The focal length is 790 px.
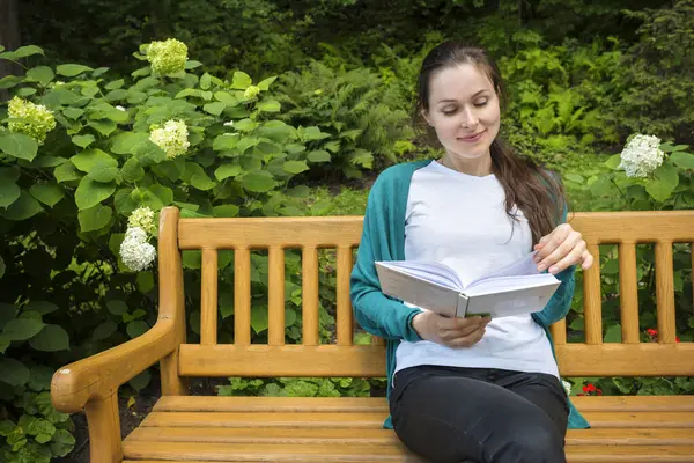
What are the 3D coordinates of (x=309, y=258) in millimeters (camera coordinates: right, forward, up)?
(-127, 2674, -92)

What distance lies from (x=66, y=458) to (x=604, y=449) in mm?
2167

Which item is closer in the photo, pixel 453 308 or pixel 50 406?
pixel 453 308

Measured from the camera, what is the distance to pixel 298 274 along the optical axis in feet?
13.2

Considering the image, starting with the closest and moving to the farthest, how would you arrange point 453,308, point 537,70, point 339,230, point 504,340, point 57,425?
point 453,308, point 504,340, point 339,230, point 57,425, point 537,70

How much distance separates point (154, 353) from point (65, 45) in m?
6.94

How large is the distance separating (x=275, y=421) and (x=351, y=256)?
1.97 ft

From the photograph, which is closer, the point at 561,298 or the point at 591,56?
the point at 561,298

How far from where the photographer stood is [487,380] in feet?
7.11

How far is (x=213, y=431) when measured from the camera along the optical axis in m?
2.37

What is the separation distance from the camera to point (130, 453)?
7.29ft

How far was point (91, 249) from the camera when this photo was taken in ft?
11.4

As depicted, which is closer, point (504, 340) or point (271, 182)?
point (504, 340)

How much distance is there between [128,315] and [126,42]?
237 inches

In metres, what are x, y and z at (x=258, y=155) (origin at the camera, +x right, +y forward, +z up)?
(-0.36, 3.22, 0.31)

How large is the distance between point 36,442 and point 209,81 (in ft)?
5.40

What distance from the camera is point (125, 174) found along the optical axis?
293 centimetres

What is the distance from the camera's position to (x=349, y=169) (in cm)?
697

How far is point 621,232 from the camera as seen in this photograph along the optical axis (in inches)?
104

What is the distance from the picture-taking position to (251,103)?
3.55 meters

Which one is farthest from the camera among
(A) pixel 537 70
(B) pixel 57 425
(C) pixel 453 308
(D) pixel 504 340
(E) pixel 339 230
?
(A) pixel 537 70

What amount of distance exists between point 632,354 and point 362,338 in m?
1.48

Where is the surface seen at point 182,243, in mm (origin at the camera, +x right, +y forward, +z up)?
(-562, 2701, -41)
